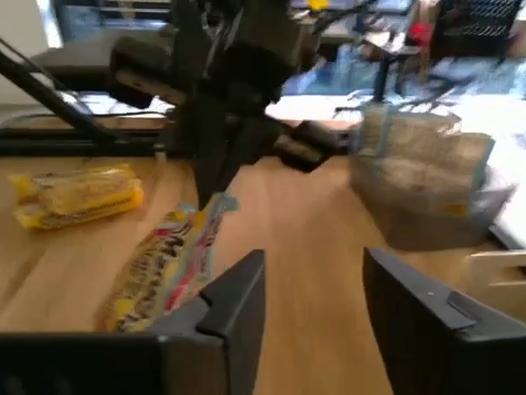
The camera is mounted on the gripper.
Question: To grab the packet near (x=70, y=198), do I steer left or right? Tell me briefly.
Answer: Should be left.

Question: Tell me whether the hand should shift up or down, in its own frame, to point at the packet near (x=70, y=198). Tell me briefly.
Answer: It's down.

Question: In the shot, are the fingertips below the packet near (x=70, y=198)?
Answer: Yes.

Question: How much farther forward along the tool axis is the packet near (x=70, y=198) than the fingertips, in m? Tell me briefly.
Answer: About 0.282 meters.

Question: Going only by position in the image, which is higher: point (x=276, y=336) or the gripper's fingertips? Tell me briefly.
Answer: The gripper's fingertips are higher in the image.

